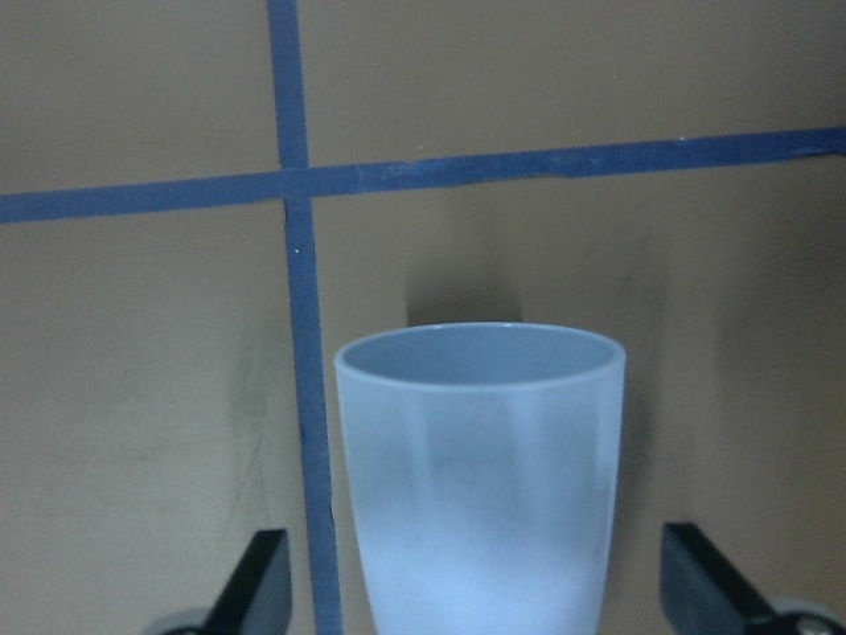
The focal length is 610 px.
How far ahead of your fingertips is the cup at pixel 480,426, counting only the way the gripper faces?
Approx. 18mm
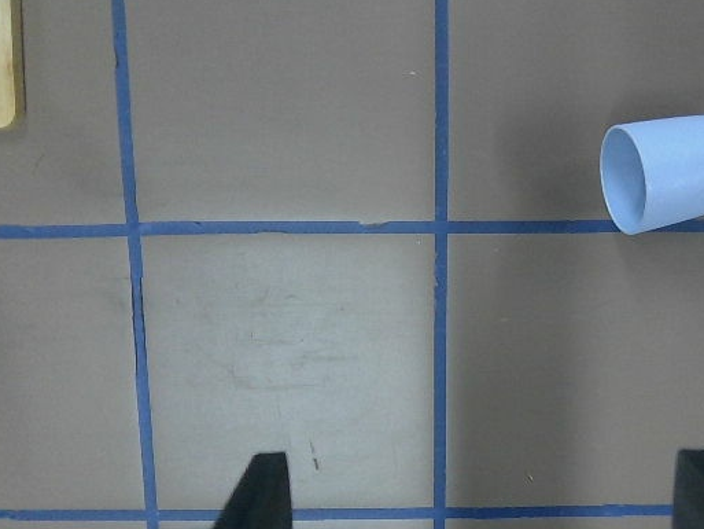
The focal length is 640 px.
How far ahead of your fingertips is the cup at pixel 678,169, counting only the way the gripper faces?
Approx. 291mm
